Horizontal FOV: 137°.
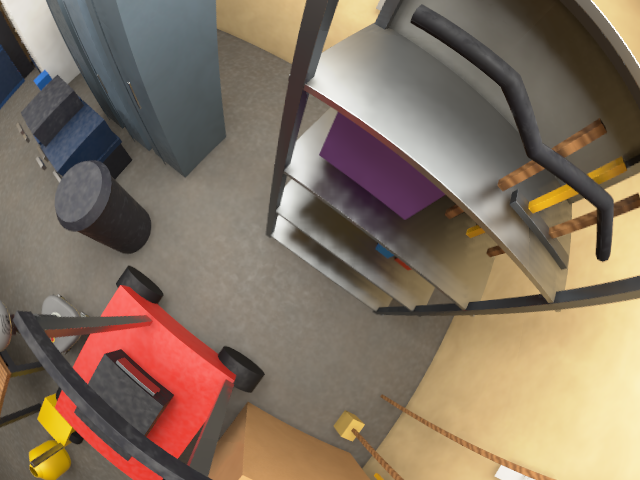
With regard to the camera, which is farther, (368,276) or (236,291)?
(236,291)

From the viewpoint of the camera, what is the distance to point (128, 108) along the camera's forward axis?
151.5 centimetres

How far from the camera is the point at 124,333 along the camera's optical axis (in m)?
1.296

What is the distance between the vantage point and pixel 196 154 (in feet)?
6.699

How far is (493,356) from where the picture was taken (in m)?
1.589

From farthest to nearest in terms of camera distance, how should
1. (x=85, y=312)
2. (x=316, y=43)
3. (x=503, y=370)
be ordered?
(x=85, y=312) → (x=503, y=370) → (x=316, y=43)

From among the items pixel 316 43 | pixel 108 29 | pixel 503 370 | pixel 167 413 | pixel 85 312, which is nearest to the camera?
pixel 316 43

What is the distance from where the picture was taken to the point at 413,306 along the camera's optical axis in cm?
161.9

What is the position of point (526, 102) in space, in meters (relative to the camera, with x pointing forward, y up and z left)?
(0.403, 0.299, -0.449)

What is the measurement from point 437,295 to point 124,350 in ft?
8.686

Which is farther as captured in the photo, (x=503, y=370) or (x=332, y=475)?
(x=503, y=370)

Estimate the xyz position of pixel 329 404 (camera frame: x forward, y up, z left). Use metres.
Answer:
(1.936, -1.374, -0.079)

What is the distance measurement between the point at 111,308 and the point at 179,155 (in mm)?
1239

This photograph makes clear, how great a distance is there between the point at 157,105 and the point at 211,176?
0.970m

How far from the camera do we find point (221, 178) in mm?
2202

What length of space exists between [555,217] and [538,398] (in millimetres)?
1116

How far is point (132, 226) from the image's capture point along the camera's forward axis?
161.3 cm

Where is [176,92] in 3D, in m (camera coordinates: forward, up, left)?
(1.313, 0.915, 0.891)

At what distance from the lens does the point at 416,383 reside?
2.139 m

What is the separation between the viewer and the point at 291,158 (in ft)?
3.486

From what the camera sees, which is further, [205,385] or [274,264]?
[274,264]

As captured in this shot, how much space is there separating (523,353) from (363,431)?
148.8 cm

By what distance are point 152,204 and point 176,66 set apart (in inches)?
49.90
